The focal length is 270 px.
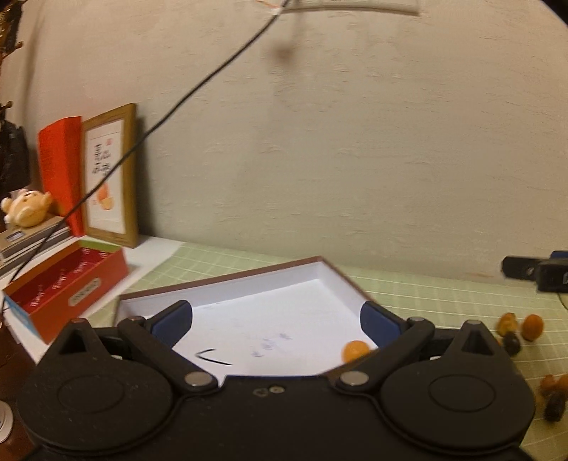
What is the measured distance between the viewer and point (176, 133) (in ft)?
1.73

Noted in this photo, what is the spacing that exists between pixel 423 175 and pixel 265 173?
0.971 ft

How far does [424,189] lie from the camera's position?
41.6 cm

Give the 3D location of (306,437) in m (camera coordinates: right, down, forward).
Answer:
(0.006, 0.039, 0.043)

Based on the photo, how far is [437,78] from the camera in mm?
328

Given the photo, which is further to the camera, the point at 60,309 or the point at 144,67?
the point at 144,67

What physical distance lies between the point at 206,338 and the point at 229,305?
7.4 cm

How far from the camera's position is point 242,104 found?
18.05 inches

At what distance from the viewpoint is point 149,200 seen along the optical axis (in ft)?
2.04

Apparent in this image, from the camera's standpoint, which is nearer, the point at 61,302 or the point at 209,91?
the point at 61,302

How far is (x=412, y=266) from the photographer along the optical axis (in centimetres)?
47.5

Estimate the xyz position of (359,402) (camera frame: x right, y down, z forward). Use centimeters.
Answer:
(1.9, 3.8, 5.2)

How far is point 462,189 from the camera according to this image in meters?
0.39

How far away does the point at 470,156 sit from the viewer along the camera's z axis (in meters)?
0.36

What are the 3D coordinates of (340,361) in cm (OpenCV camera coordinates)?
(7.5, 14.4, 28.9)

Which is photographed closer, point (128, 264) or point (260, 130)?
point (260, 130)

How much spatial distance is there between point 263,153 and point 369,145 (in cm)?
19.8

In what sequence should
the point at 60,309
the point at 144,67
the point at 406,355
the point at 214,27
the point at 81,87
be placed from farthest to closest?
1. the point at 81,87
2. the point at 144,67
3. the point at 214,27
4. the point at 60,309
5. the point at 406,355

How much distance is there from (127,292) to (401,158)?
542mm

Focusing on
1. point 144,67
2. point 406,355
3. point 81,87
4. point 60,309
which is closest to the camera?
point 406,355

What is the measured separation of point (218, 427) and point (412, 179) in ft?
1.55

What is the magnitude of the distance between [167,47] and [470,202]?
0.72 m

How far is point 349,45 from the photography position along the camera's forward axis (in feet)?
1.17
